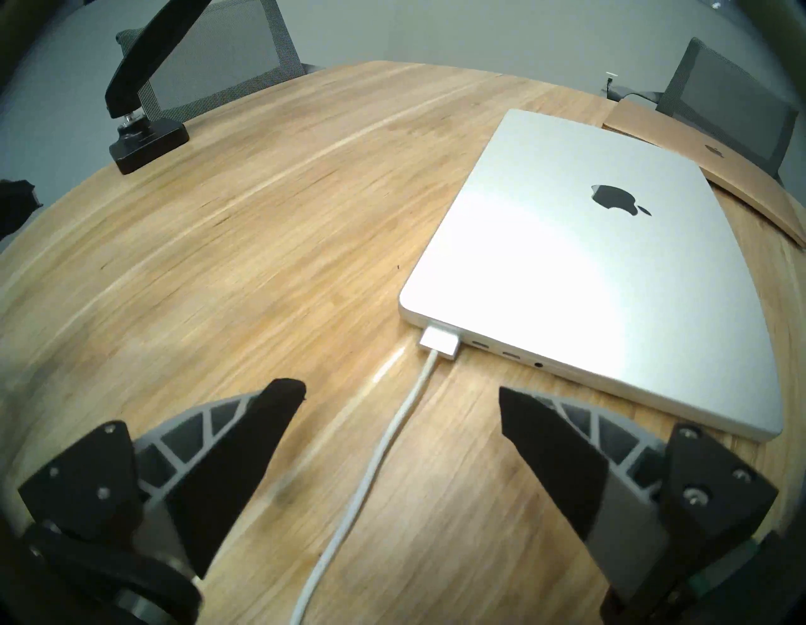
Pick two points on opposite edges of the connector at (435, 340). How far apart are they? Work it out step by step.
Real span ≈ 1.8 cm
Endpoints: (422, 334), (458, 350)
Span in pixels = √((458 − 422)² + (350 − 334)²) = 39 px
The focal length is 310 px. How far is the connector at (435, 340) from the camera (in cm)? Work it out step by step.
Distance from the camera = focal length × real span ÷ span in pixels = 310 × 1.8 ÷ 39 = 14.3 cm
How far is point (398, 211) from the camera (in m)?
0.23
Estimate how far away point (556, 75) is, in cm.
171.7
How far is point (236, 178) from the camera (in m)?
0.27
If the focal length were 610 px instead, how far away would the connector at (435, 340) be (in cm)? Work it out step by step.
Distance from the camera = focal length × real span ÷ span in pixels = 610 × 1.8 ÷ 39 = 28.2 cm
